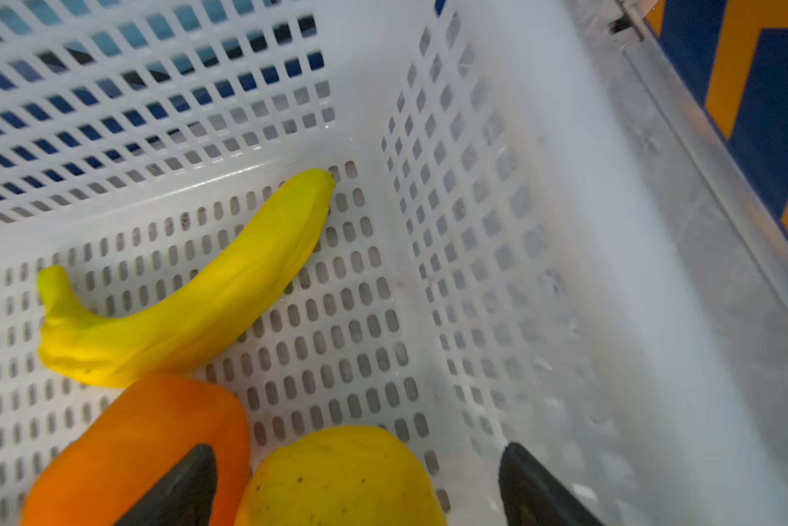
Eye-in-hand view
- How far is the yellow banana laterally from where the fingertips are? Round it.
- From here, 7 centimetres to the left.
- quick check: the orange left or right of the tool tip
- The answer is left.
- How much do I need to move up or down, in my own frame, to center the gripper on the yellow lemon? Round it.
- Target offset 1 centimetre down.
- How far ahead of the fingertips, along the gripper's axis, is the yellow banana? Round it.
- About 6 centimetres, forward only.
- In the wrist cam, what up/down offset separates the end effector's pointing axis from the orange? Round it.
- Looks like 1 centimetre down.
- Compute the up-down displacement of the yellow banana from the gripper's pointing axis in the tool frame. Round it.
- The yellow banana is 1 centimetre up.
